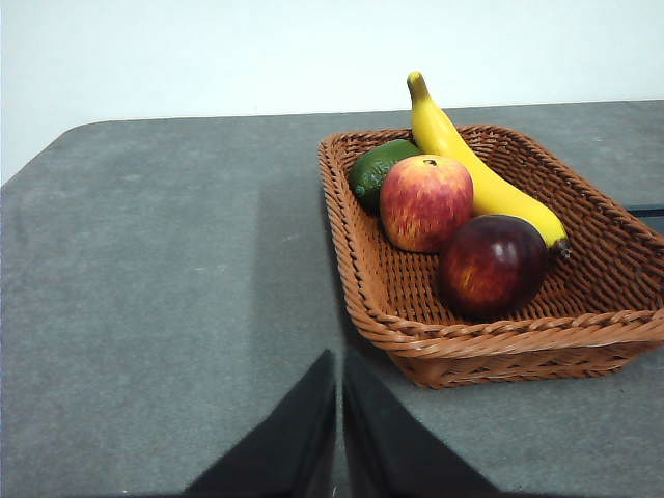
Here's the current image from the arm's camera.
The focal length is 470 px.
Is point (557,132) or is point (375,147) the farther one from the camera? point (557,132)
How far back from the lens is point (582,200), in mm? 342
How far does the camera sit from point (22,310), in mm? 325
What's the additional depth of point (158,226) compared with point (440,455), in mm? 349
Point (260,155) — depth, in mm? 575
